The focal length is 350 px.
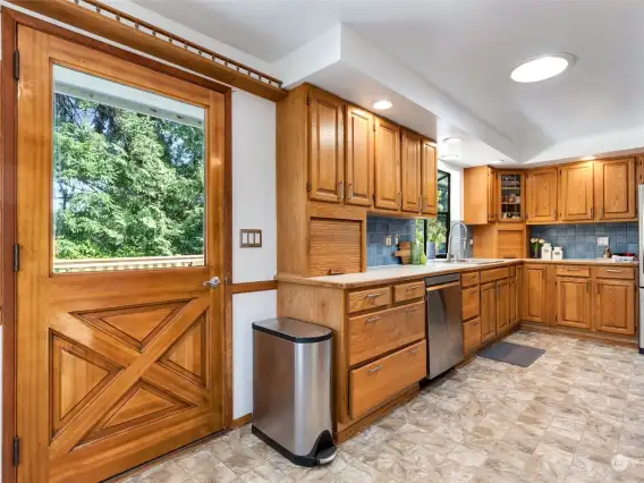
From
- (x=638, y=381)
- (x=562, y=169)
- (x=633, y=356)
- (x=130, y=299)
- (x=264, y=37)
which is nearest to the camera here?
(x=130, y=299)

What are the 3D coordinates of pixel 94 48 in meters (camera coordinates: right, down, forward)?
(-1.12, -0.96, 1.77)

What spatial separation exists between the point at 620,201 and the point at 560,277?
3.71 ft

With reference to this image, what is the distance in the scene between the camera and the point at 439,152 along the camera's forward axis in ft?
13.8

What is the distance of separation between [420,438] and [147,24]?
2767 mm

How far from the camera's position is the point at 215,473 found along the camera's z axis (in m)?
1.82

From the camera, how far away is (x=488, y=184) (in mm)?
4742

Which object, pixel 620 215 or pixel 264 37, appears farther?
pixel 620 215

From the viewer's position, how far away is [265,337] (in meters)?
2.17

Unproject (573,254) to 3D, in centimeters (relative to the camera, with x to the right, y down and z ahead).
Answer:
(348, 18, 475)

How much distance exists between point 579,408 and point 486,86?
2528mm

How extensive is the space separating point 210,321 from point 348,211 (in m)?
1.25

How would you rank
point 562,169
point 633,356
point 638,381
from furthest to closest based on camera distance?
point 562,169, point 633,356, point 638,381

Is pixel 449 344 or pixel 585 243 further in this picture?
pixel 585 243

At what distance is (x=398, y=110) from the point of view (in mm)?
2809

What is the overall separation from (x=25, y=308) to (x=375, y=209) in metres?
2.26

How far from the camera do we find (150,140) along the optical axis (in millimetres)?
2052

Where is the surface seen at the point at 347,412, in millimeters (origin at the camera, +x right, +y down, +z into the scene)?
(154, 1019, 2090)

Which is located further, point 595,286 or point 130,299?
point 595,286

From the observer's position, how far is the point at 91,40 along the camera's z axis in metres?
1.75

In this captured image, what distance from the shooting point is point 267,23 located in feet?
6.83

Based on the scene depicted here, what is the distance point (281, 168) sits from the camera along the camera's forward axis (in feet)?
8.26

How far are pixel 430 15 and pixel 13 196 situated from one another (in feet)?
7.46
